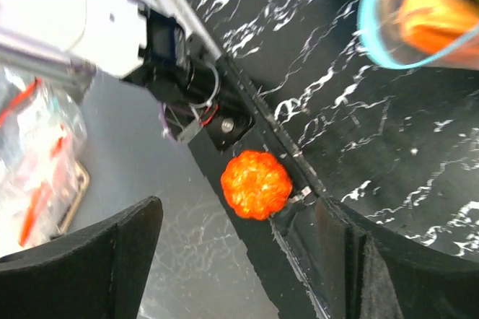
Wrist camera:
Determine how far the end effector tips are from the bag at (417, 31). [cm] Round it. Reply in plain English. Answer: The distance separating the bag at (417, 31) from the fingertips is 14 centimetres.
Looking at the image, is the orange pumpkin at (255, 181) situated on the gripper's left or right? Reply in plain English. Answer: To line up with the orange pumpkin at (255, 181), the gripper must shift right.
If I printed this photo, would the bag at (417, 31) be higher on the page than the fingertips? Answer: Yes.
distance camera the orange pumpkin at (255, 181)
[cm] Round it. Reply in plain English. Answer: Along the camera's viewing axis, the orange pumpkin at (255, 181) is 34 centimetres out.
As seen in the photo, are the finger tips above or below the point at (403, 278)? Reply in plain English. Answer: In the photo, the finger tips are above the point at (403, 278).
